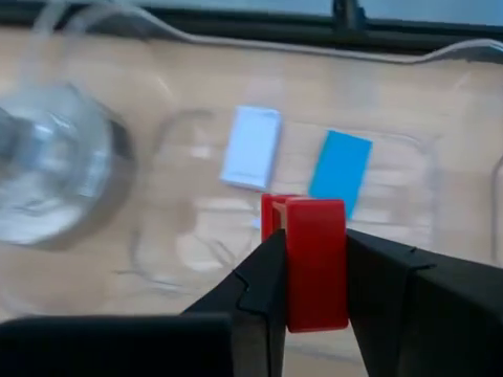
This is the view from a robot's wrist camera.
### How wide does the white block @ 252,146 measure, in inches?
1.5 in

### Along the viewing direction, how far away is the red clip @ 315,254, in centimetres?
8.9 cm

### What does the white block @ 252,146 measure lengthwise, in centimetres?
6.5 cm

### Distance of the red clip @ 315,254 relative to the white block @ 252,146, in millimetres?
179 mm

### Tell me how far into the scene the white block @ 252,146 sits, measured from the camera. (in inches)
10.2 in

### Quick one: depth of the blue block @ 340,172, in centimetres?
24.9 cm

